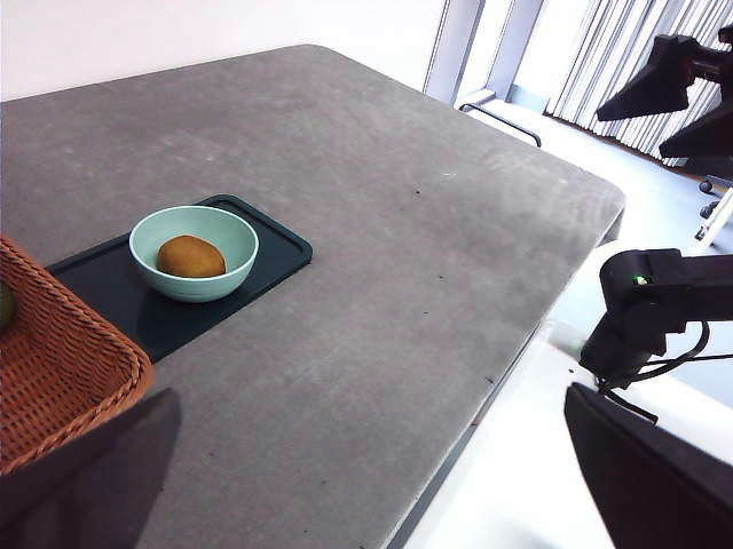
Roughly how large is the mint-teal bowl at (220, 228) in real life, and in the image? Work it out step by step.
True size ≈ 11.5 cm
Opposite edges: (132, 254), (255, 254)
Size in the image = 255 - 132 = 123 px
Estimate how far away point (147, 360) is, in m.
0.39
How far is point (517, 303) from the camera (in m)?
0.65
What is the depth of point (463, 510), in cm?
42.6
